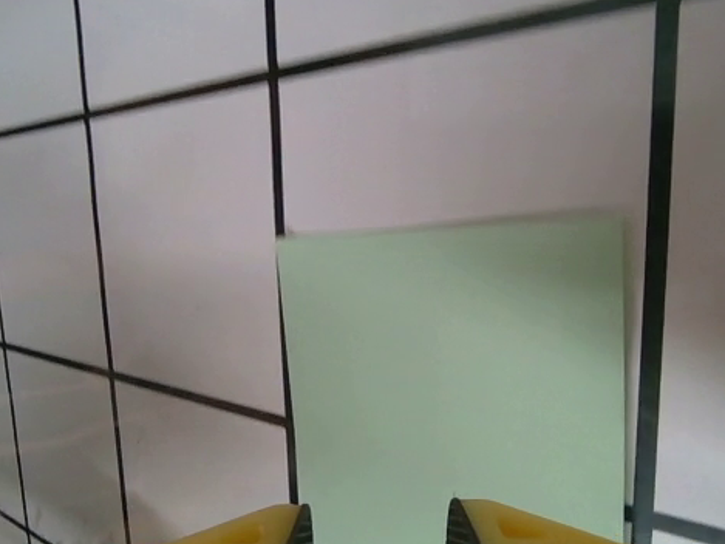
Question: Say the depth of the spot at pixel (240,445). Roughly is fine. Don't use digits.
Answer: twenty centimetres

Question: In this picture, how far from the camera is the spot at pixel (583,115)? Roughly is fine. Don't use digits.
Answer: twelve centimetres

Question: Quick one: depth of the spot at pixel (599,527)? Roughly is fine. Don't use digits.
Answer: thirteen centimetres

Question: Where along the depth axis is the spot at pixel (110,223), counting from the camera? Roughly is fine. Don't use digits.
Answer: twenty-three centimetres

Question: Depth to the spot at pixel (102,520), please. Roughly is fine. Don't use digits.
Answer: twenty-six centimetres

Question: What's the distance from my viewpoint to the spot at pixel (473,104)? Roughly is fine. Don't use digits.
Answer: thirteen centimetres

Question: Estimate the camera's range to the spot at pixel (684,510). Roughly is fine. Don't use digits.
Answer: twelve centimetres

